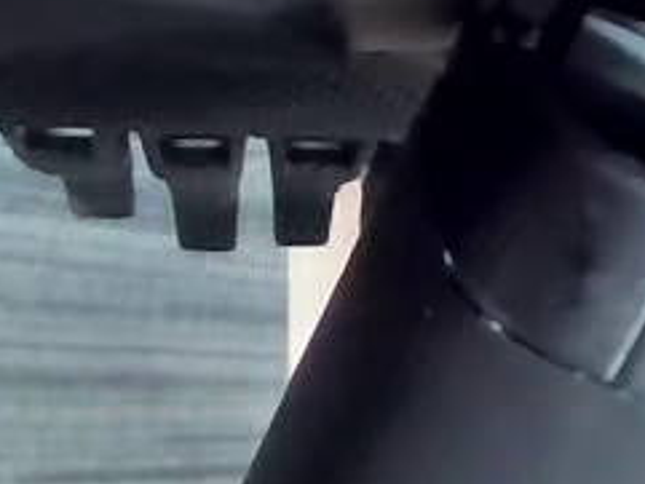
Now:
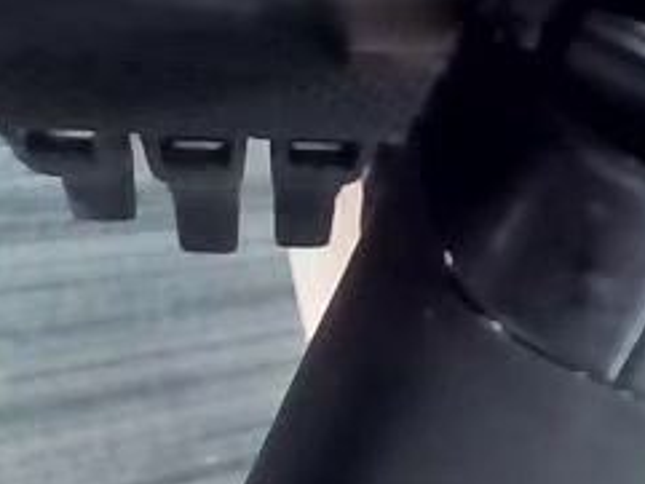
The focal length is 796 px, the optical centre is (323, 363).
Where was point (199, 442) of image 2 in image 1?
[165, 443]
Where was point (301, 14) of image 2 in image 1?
on the gripper
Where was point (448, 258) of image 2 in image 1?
on the gripper
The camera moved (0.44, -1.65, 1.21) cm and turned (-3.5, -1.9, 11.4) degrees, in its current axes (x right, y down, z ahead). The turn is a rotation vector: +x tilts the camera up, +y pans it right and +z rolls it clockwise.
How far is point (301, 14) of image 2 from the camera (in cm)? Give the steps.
Same point in image 1: it moves with the camera, so can't triangulate
Depth by eye: about 5.5 cm
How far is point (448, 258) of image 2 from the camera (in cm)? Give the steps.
Same point in image 1: it moves with the camera, so can't triangulate
Depth by eye: about 5.4 cm
